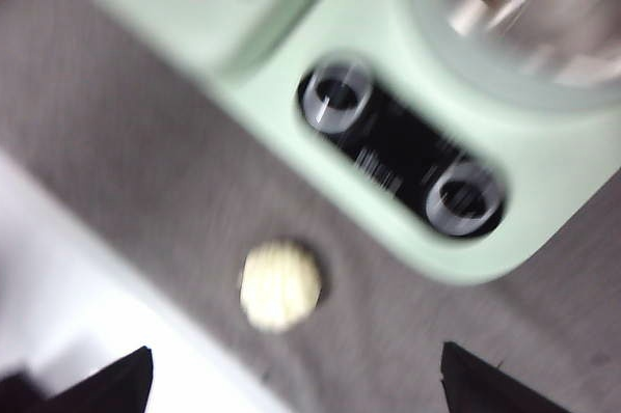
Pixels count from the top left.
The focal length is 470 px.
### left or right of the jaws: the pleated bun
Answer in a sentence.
In this image, the pleated bun sits on the gripper's left.

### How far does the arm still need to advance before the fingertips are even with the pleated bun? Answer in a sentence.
The fingertips would draw even with the pleated bun after a forward move of 6.6 inches.

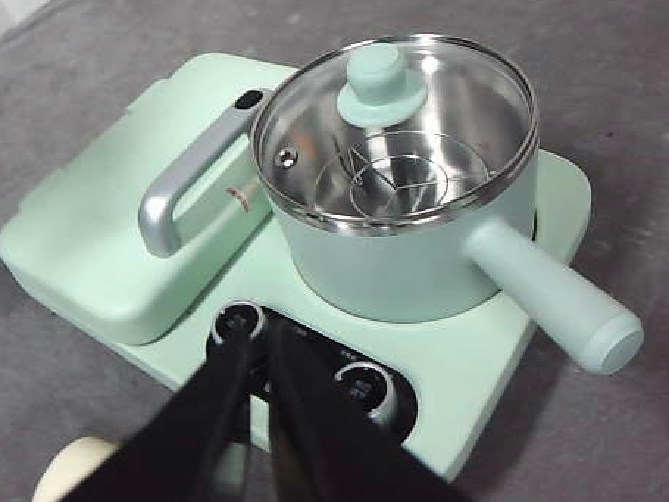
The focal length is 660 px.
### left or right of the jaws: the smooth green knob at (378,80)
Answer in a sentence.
In this image, the smooth green knob at (378,80) sits on the gripper's right.

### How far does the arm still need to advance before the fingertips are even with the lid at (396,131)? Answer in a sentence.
The fingertips would draw even with the lid at (396,131) after a forward move of 9.5 inches.

